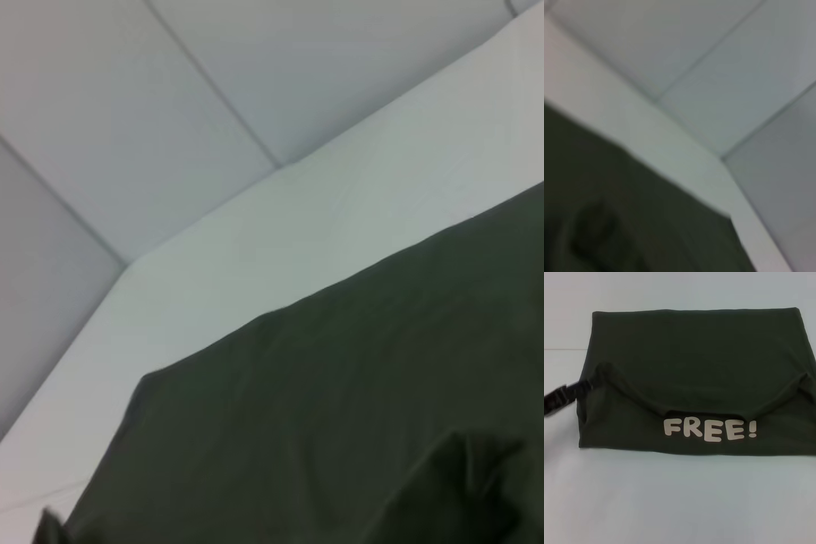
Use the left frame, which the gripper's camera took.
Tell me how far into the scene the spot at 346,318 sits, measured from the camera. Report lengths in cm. Approximately 55.9cm.
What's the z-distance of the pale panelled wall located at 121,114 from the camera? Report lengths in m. Approximately 1.084m.
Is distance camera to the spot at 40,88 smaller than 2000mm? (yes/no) Yes.
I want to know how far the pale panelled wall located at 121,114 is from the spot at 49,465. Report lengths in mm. Approximately 558mm.
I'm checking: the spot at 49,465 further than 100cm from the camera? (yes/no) No.
